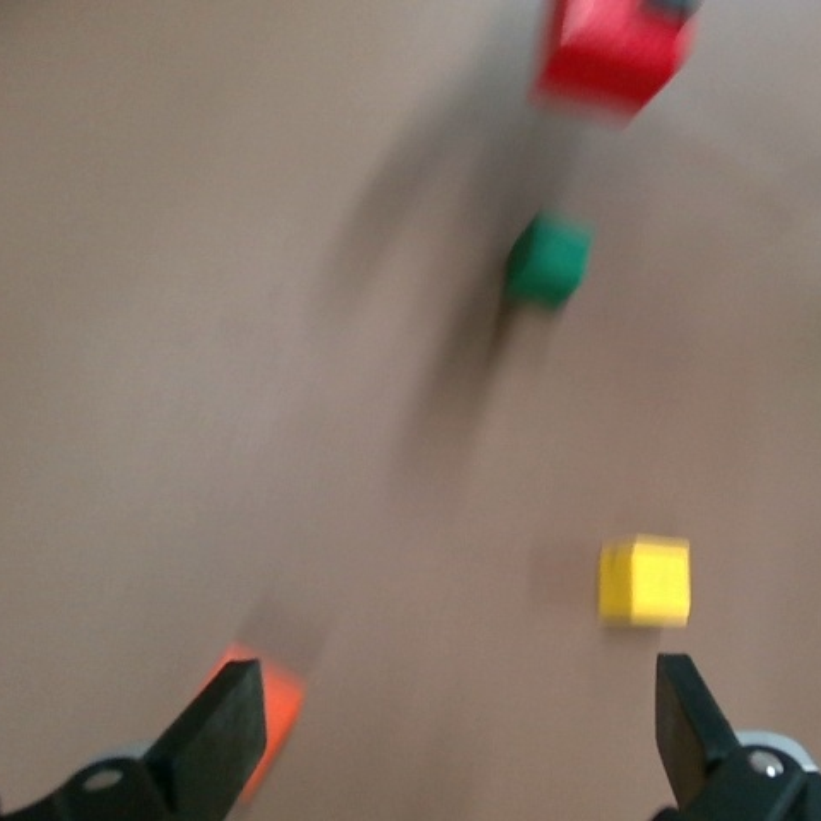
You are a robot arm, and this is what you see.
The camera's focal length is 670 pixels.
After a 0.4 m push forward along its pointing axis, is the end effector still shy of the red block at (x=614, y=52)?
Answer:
no
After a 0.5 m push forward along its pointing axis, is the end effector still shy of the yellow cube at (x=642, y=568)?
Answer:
no
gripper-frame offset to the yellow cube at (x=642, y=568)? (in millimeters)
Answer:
The gripper should go 108 mm to the right, 73 mm down and 305 mm forward.
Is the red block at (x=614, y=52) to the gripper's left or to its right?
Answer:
It's right for the red block at (x=614, y=52).
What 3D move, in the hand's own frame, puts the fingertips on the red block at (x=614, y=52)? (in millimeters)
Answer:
In the end effector's frame, the offset from the fingertips to the red block at (x=614, y=52) is 75 mm to the right, 257 mm up and 248 mm forward.
